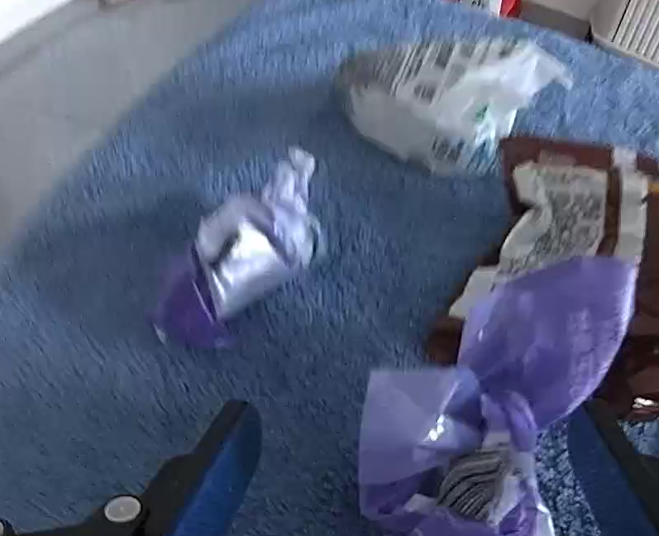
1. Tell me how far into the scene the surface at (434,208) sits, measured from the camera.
The camera is 8.3 inches from the surface at (434,208).
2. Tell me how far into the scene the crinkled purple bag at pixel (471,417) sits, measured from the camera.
The camera is 4.3 inches from the crinkled purple bag at pixel (471,417).
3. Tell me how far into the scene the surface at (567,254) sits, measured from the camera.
The camera is 6.8 inches from the surface at (567,254).
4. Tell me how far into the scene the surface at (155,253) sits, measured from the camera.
The camera is 7.3 inches from the surface at (155,253).
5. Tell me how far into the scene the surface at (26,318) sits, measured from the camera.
The camera is 6.5 inches from the surface at (26,318).
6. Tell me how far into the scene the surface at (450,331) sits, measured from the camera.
The camera is 6.7 inches from the surface at (450,331).
